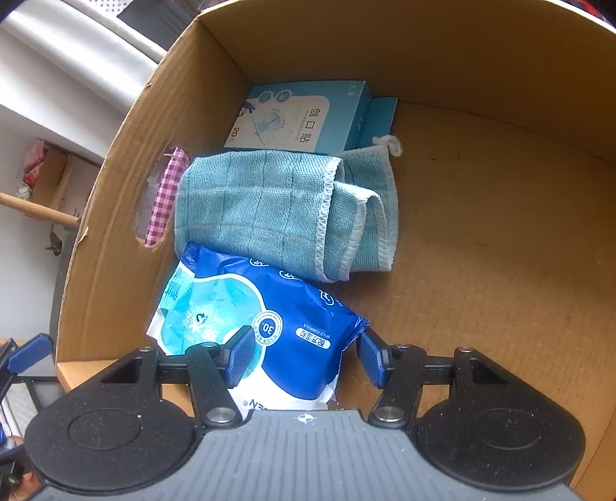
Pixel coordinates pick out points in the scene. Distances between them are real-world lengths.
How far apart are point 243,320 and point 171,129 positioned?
14.3 cm

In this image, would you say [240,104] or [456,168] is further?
[240,104]

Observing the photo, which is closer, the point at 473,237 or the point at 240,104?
the point at 473,237

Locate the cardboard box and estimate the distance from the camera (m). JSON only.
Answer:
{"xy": [501, 239], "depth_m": 0.145}

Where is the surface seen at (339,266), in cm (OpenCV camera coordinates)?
(1.8, 0.2, 15.8)

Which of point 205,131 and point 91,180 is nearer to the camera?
point 205,131

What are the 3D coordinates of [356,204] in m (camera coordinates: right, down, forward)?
(0.026, -0.030, 0.148)

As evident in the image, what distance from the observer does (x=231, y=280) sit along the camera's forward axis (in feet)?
0.577

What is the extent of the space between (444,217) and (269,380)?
0.461 ft

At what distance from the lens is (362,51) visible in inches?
5.58

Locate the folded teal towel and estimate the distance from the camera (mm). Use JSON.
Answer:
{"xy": [285, 208], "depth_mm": 173}

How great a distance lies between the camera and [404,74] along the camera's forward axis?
14.9cm

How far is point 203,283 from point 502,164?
21.3 centimetres

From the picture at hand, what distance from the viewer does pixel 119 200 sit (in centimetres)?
15.8

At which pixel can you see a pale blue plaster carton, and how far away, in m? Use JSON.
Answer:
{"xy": [304, 116], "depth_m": 0.189}

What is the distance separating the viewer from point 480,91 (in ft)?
0.431

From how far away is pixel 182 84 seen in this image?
16.6cm

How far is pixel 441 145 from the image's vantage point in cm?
16.7

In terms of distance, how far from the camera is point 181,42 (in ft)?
0.481

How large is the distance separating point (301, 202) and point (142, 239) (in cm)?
11.7
